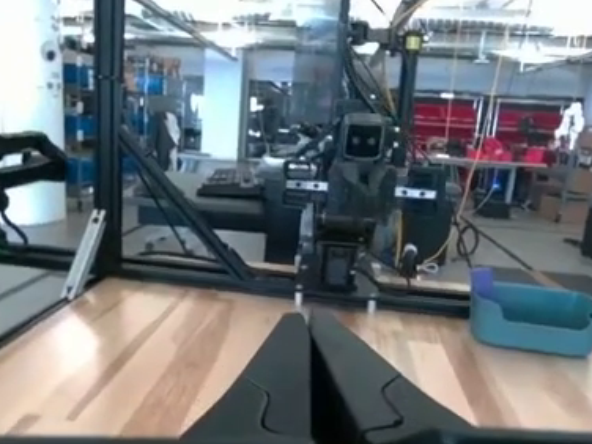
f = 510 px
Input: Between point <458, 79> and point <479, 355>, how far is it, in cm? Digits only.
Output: 497.4
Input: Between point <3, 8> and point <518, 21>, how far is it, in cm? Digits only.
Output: 445.9
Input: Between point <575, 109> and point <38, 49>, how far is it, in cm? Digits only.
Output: 482.0
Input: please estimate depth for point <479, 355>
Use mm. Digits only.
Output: 651
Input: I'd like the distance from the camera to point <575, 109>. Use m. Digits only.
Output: 5.113
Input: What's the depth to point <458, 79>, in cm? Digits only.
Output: 519.0
